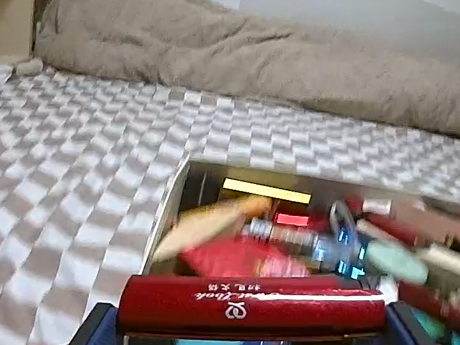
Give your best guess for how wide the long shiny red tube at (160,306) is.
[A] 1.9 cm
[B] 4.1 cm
A
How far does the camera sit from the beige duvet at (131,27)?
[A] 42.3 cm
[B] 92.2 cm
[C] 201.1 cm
B
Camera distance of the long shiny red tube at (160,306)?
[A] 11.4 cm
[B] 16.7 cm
A
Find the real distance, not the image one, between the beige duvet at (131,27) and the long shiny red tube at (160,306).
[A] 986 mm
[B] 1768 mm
A
